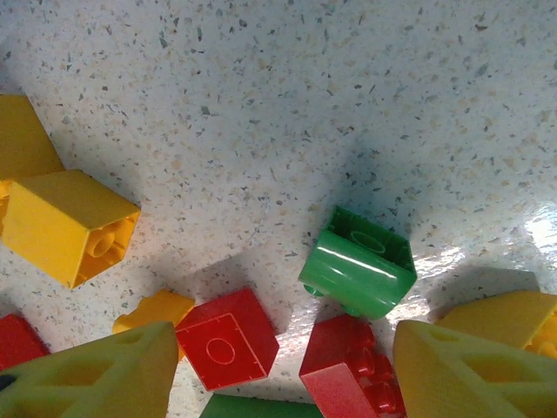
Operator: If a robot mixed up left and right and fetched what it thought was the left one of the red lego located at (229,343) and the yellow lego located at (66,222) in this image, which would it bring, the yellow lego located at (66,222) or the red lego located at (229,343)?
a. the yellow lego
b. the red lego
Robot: b
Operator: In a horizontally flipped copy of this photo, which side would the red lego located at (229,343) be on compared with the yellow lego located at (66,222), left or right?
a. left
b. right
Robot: a
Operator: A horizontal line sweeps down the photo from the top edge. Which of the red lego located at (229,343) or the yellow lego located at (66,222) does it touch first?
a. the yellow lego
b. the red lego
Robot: a
